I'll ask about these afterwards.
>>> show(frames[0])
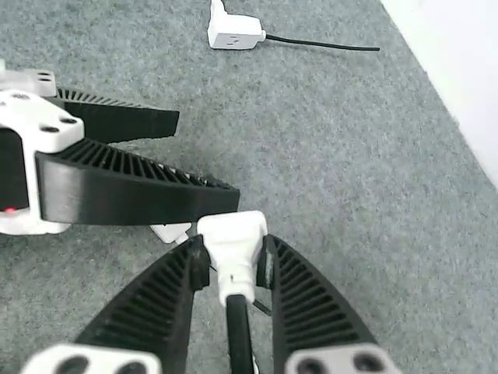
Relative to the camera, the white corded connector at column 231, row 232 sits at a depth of 13.0 cm.
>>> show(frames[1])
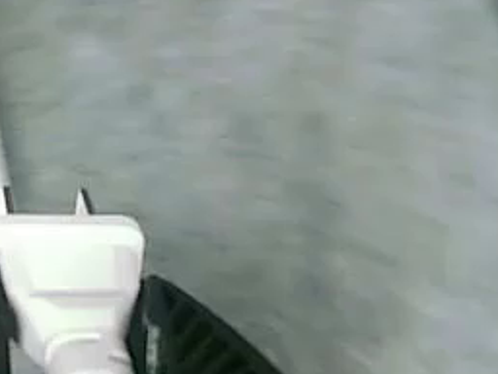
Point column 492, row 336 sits 28.1 cm from the camera.
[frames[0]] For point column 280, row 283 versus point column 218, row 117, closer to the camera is point column 280, row 283.
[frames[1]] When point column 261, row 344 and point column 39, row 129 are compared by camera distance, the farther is point column 261, row 344.
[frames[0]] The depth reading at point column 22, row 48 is 32.7 cm.
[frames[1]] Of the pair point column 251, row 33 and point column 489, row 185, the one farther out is point column 489, row 185.
